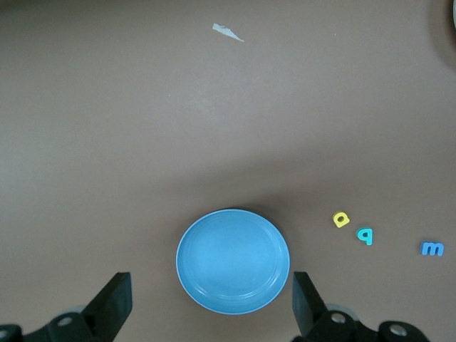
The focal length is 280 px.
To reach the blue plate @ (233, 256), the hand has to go right.
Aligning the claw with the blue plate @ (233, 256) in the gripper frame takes 15 millimetres to the right and 114 millimetres down.
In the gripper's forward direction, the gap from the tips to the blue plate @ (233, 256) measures 323 millimetres.
